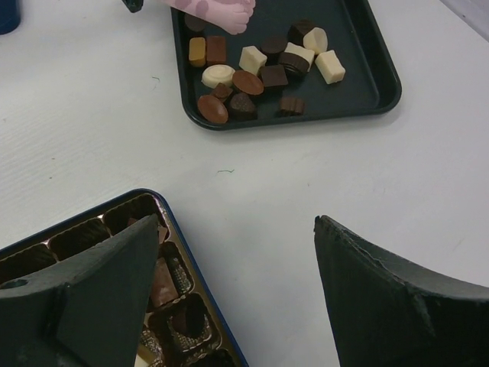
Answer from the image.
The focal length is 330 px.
- lateral gap to the tray at x=365, y=95 (inches): right by 6
